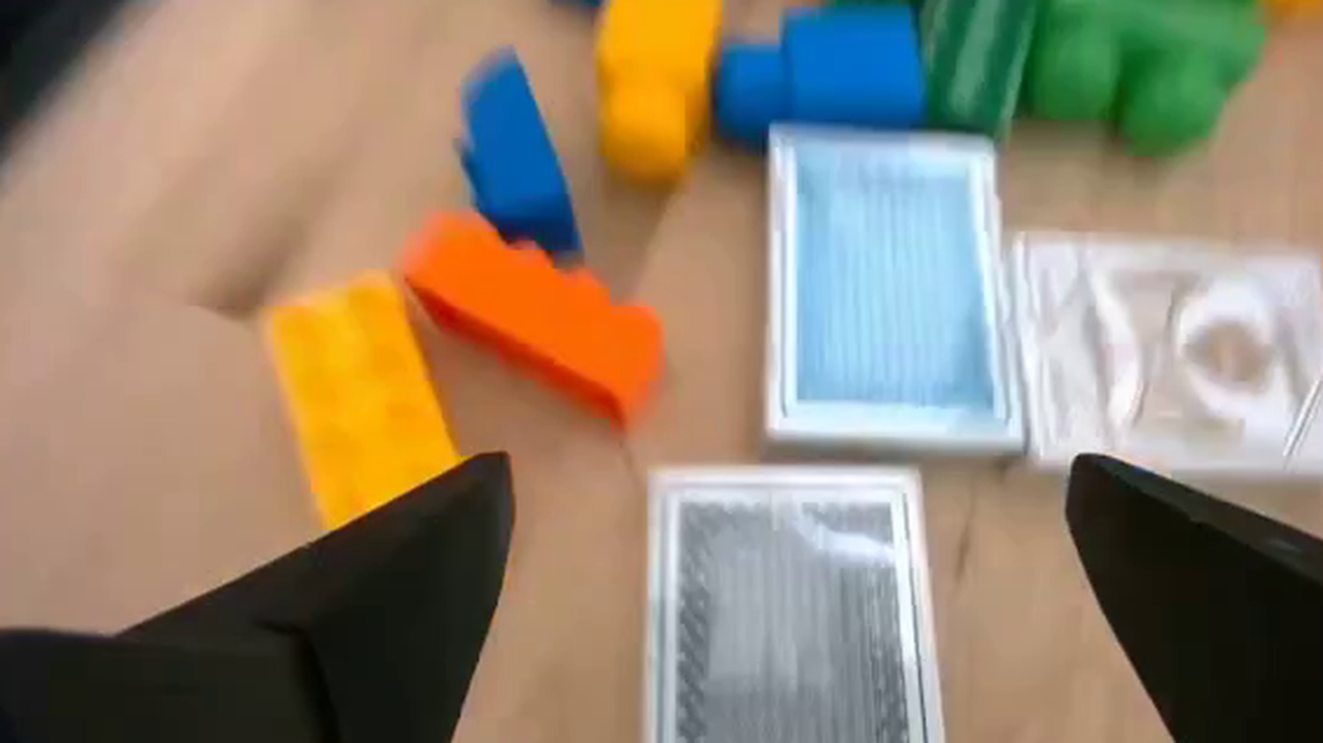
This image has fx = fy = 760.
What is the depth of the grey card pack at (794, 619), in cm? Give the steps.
Actual span ≈ 7.1 cm
Edges: (648, 619), (931, 619)
Apparent span = 931 − 648 = 283 px
Depth = focal length × actual span ÷ apparent span = 760 × 7.1 ÷ 283 = 19.1 cm
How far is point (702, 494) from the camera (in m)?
0.20
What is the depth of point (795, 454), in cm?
20.4
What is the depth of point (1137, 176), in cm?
24.3
